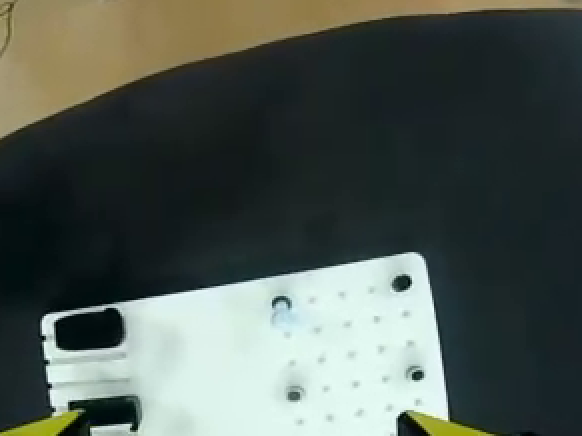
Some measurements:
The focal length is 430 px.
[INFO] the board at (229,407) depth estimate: 263 millimetres
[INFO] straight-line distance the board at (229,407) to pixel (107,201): 189 millimetres
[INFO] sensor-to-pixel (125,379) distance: 276 millimetres
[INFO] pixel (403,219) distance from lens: 289 millimetres
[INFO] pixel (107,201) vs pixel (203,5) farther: pixel (203,5)
